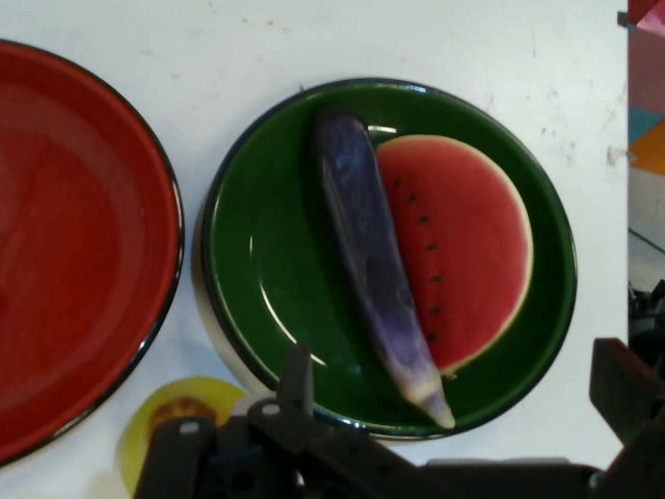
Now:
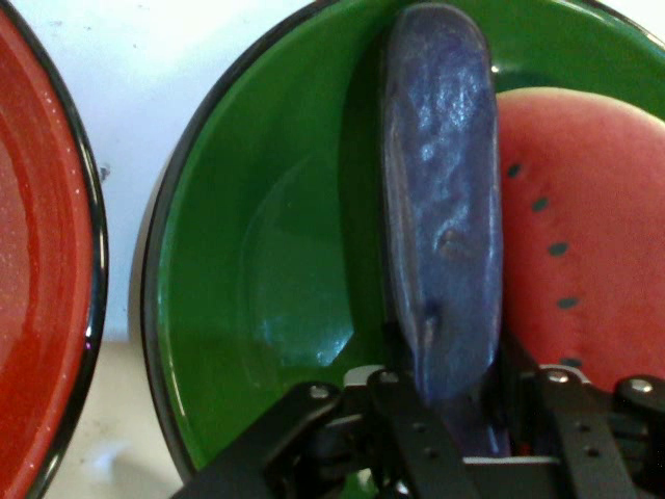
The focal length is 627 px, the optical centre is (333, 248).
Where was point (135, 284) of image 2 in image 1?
[194, 259]
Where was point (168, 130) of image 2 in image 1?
[207, 178]
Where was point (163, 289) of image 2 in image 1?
[212, 249]
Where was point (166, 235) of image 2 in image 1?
[211, 223]
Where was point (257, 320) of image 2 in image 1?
[261, 272]
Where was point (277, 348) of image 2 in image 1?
[274, 287]
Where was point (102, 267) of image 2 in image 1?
[181, 239]
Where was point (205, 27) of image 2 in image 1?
[223, 123]
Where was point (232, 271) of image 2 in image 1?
[246, 246]
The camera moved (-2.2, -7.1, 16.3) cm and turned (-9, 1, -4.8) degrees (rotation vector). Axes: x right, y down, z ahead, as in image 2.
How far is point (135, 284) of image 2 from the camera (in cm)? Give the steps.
Match in image 1: (194, 259)
Lens distortion: small
Corrected for the turn = (194, 259) rotated by (9, -1, 4.8) degrees = (185, 148)
Shift in y = 148 - 284 = -136 px
Pixels from centre = 148 - 248 = -100 px
Depth = (focal length * move down - pixels from centre * move ahead) / shift = (627 * (-7.1) - (-100) * 16.3) / (-136) = (-4451.7 - (-1630)) / (-136) = -2821.7 / (-136) = 20.7 cm
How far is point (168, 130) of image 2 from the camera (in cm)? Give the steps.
Match in image 1: (207, 178)
Lens distortion: small
Corrected for the turn = (207, 178) rotated by (9, -1, 4.8) degrees = (202, 64)
Shift in y = 64 - 130 = -66 px
Pixels from centre = 64 - 248 = -184 px
Depth = (focal length * move down - pixels from centre * move ahead) / shift = (627 * (-7.1) - (-184) * 16.3) / (-66) = (-4451.7 - (-2999.2)) / (-66) = -1452.5 / (-66) = 22.0 cm
